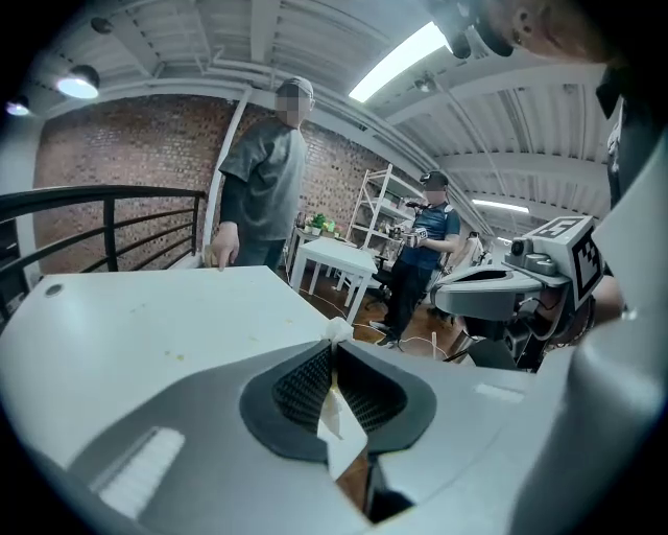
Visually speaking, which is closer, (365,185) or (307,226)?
(307,226)

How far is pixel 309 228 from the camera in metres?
1.935

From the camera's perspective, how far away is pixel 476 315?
0.106 m

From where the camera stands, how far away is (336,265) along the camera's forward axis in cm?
112.0

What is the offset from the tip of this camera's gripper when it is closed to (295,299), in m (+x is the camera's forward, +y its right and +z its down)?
(0.350, -0.121, 0.047)

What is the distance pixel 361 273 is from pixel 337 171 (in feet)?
6.413

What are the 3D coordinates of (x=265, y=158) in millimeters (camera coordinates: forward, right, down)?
(629, -322, -509)

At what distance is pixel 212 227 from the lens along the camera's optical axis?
1.844 meters

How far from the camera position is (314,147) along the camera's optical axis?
203.4 cm

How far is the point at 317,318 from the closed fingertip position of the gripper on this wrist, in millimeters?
311

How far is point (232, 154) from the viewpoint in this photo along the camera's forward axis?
536 mm

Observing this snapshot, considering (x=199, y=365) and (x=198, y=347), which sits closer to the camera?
(x=199, y=365)

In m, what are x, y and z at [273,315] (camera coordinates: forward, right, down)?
(0.361, -0.145, 0.120)

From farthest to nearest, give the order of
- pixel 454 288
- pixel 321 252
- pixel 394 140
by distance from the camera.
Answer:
pixel 394 140 > pixel 321 252 > pixel 454 288

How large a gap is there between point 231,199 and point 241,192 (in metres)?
0.059

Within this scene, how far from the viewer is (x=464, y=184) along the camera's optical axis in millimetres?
3077

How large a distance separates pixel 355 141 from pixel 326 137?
1.668 feet

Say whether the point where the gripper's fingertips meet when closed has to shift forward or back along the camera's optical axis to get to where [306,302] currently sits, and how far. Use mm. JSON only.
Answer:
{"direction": "forward", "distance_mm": 349}

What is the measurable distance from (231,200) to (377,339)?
1703mm

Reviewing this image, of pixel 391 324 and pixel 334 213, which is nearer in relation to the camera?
pixel 391 324

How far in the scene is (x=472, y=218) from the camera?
412.8 centimetres

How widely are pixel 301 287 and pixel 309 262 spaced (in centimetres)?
68.3

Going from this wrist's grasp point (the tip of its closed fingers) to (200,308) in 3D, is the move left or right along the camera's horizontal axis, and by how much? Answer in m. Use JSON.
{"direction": "left", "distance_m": 0.306}

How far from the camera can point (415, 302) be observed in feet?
4.528

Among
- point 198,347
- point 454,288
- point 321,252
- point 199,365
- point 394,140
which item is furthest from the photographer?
point 394,140

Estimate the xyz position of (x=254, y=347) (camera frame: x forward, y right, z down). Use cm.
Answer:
(25.6, -14.8, 15.2)

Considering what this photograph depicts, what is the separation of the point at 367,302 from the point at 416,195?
1.951m
